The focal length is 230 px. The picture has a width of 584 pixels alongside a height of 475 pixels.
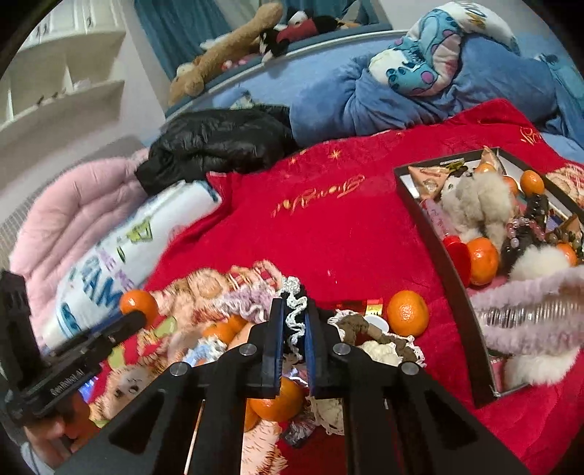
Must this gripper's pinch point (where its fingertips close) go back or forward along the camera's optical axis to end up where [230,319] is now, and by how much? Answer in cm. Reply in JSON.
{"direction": "forward", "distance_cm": 8.2}

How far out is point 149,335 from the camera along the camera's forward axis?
0.828ft

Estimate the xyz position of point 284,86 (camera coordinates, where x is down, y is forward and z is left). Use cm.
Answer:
(-85.8, 96.7, 3.4)

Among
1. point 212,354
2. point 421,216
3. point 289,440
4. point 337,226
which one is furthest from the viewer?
point 337,226

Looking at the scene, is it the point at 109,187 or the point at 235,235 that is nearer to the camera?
the point at 235,235

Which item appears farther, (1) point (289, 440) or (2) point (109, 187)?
(2) point (109, 187)

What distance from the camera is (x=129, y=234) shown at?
17.51 inches

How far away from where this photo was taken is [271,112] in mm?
856

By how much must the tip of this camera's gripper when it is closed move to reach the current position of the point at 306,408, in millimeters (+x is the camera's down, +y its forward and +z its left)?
(81, 5, -10)

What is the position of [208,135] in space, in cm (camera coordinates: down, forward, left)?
(-38.1, 65.6, 27.9)

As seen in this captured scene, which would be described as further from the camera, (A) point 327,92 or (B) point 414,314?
(A) point 327,92

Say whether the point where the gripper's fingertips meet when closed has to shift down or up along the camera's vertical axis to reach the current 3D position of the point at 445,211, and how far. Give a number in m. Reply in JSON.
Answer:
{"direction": "up", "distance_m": 0.073}

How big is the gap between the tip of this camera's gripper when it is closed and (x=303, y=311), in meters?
0.02

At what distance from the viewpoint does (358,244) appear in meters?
0.26

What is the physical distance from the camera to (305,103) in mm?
595

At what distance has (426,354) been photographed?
131 mm

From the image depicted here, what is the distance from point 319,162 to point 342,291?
15.81 inches

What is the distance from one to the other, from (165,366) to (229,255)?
19.8cm

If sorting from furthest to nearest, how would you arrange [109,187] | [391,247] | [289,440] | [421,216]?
1. [109,187]
2. [391,247]
3. [421,216]
4. [289,440]

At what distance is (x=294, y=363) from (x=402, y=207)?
261 mm

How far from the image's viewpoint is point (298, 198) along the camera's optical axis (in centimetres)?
42.4

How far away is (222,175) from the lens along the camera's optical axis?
634 mm

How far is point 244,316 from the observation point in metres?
0.15

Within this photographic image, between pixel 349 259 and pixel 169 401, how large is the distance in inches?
8.80

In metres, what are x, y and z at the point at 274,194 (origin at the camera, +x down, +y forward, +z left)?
(-0.118, 0.483, 0.036)

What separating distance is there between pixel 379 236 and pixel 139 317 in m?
0.27

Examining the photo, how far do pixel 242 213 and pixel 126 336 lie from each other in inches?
14.48
